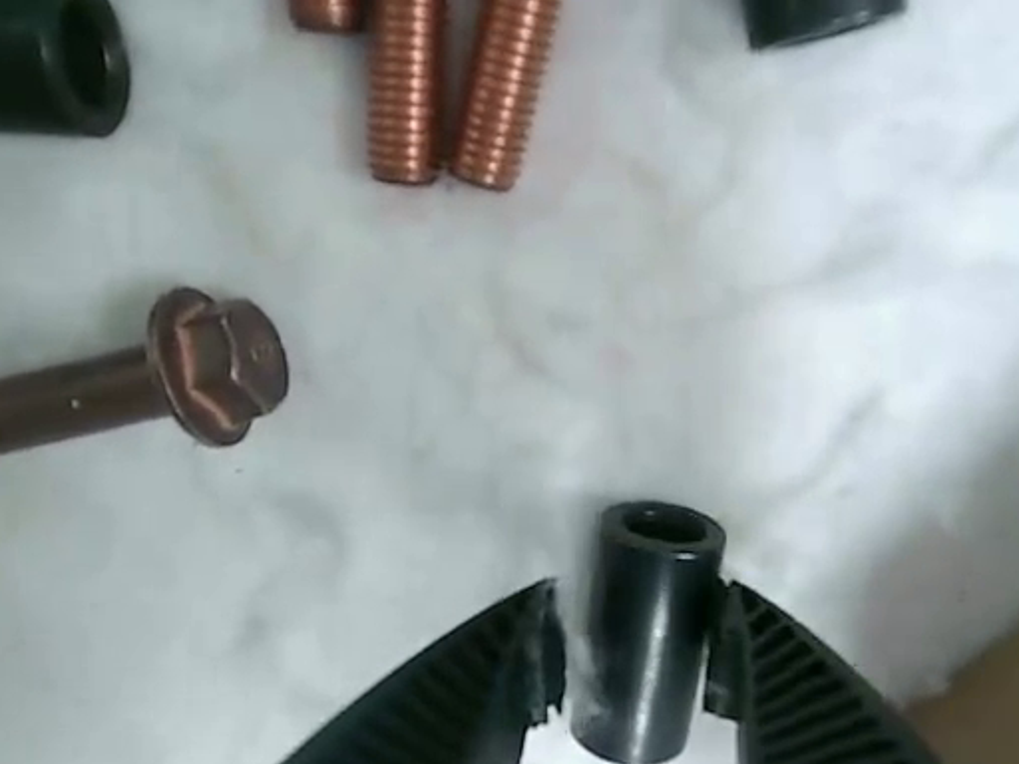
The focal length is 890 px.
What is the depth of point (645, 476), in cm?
13.4
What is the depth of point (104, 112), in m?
0.11
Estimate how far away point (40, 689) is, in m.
0.14
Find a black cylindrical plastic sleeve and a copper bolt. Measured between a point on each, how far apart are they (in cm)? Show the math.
Black cylindrical plastic sleeve: pixel (653, 589), depth ≈ 12.0 cm
Copper bolt: pixel (207, 367), depth ≈ 11.6 cm
Difference in the image plane ≈ 6.4 cm
Depth difference = 12.0 − 11.6 = 0.4 cm
Straight-line distance = √(difference in the image plane² + depth difference²) = √(6.4² + 0.4²) = 6.4 cm
